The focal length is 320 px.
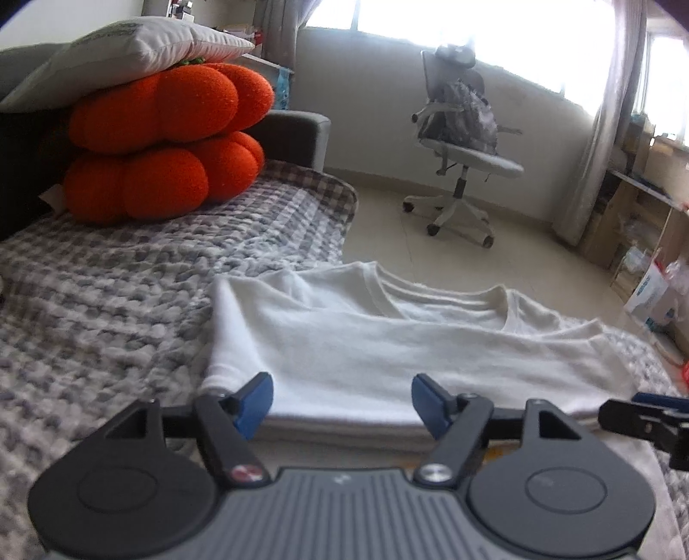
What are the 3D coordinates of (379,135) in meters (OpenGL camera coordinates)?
(0.260, 1.133, -1.940)

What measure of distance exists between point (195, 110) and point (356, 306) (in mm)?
350

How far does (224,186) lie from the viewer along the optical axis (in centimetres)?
44.3

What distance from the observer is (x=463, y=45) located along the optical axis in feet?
4.630

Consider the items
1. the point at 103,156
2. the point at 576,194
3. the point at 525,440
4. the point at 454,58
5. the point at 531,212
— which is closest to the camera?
the point at 525,440

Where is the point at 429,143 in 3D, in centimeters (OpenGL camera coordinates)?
(45.6, 82.4, -145.6)

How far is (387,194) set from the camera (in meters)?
2.032

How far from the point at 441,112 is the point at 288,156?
1190mm

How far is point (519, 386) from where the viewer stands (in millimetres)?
211

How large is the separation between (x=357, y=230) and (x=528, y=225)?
5.053ft

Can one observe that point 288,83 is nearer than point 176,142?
No

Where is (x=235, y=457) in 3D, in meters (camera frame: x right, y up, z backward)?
(-0.024, -0.035, -0.065)

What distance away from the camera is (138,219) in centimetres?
38.2

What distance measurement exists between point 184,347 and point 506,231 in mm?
2117

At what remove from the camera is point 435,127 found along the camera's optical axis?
1453 mm

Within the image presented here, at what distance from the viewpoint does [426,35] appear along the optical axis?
1524 mm

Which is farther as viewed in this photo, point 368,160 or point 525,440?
point 368,160

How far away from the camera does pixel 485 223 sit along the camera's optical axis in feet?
5.829

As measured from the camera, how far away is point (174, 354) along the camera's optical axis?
203 mm

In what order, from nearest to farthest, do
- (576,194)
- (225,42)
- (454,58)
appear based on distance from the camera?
(225,42), (454,58), (576,194)

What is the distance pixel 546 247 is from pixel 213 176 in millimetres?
2108

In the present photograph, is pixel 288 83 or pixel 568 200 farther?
pixel 568 200

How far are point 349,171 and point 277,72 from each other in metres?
0.902
